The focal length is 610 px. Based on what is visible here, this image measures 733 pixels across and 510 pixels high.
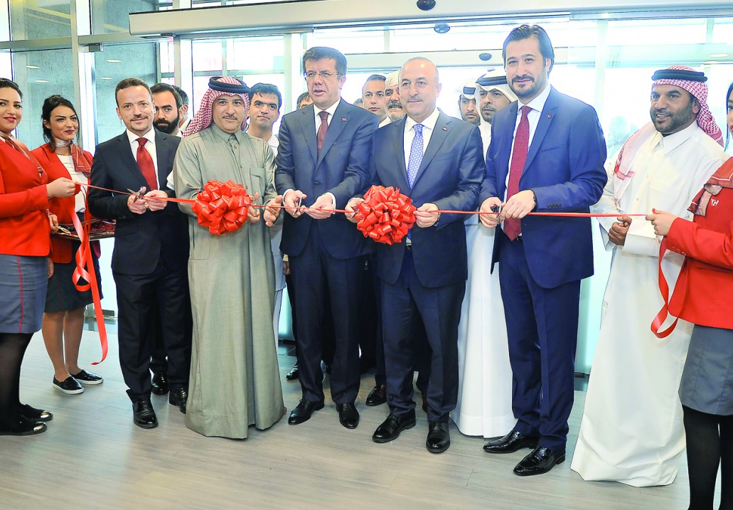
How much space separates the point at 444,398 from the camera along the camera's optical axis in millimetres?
3344

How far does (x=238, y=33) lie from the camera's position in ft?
18.5

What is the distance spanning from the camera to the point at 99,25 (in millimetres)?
6518

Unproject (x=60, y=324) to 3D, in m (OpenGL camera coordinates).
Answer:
(-2.09, -0.47, -4.22)

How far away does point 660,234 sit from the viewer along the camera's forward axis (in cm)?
240

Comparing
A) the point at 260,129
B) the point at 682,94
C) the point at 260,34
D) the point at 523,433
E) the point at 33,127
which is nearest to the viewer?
the point at 682,94

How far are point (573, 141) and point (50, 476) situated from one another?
3.00m

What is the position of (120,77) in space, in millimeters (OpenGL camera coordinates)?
(-2648, 1916, -6665)

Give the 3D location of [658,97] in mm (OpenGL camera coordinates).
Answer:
(1311, 705, -2698)

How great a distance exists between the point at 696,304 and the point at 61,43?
22.0ft

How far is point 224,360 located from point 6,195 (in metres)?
1.42

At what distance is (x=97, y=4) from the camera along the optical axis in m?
6.53

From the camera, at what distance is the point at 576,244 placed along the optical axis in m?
2.92

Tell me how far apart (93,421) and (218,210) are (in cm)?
159

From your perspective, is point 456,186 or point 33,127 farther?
point 33,127

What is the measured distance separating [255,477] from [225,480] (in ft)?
0.47

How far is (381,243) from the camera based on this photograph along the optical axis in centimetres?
338

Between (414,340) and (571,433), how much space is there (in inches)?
41.3

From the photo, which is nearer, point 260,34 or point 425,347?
point 425,347

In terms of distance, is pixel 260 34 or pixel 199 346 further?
pixel 260 34

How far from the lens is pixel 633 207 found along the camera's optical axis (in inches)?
111

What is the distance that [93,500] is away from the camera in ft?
9.11

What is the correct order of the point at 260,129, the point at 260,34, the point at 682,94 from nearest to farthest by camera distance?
the point at 682,94 < the point at 260,129 < the point at 260,34
